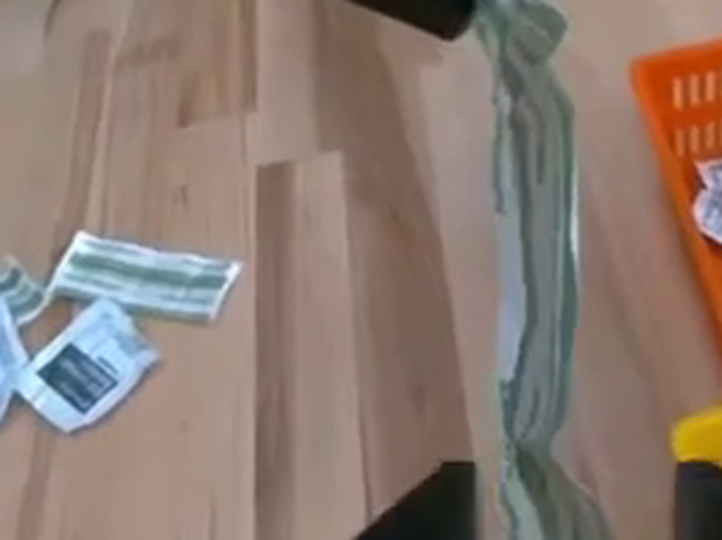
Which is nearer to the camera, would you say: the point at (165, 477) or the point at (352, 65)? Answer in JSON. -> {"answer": "point at (165, 477)"}
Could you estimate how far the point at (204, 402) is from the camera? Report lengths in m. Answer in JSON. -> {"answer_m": 0.395}
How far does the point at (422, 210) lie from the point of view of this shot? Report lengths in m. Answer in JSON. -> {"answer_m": 0.428}
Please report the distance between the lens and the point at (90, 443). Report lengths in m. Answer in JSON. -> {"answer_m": 0.398}
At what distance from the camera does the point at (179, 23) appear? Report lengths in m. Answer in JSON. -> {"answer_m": 0.557}
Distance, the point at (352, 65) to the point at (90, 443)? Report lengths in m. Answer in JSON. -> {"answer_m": 0.237}
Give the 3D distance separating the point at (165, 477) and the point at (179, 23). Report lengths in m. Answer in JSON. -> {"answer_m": 0.291}
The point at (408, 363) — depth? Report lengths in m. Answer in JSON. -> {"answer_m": 0.380}
